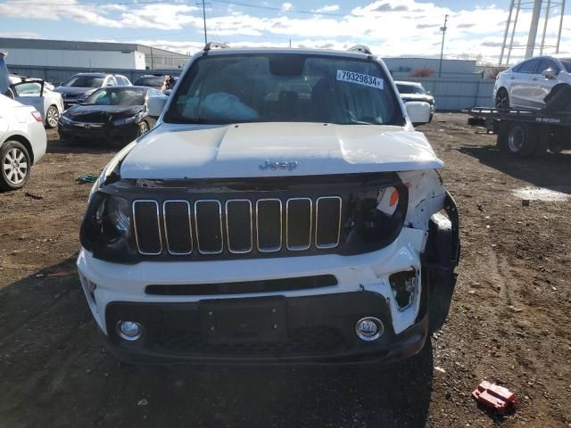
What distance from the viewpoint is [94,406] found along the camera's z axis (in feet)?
8.36

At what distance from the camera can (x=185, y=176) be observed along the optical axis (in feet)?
7.19

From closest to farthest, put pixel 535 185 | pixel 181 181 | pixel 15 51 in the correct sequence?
1. pixel 181 181
2. pixel 535 185
3. pixel 15 51

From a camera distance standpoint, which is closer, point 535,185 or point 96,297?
point 96,297

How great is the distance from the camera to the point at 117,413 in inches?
98.3

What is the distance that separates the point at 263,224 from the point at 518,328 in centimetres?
225

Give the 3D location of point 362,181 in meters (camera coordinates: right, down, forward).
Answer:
(0.38, -0.16, 2.27)

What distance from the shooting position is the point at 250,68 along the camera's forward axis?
3820 mm

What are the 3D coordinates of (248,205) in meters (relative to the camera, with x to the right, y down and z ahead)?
(-0.18, -0.04, 2.20)

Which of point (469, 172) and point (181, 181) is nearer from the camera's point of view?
point (181, 181)

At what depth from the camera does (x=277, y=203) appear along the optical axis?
2.21 m

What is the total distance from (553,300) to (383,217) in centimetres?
233

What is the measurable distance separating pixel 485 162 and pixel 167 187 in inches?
390

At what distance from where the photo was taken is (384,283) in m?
2.20

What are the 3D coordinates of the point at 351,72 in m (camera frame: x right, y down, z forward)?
(0.53, -1.14, 3.74)

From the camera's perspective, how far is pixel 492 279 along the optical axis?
4152 mm

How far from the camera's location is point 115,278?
223cm

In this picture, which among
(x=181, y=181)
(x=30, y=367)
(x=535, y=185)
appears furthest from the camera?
(x=535, y=185)

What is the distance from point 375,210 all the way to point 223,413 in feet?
4.44

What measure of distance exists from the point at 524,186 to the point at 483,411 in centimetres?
649

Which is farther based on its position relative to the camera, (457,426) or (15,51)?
(15,51)

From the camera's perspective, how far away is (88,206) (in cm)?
241

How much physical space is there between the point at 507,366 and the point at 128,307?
2.30 metres
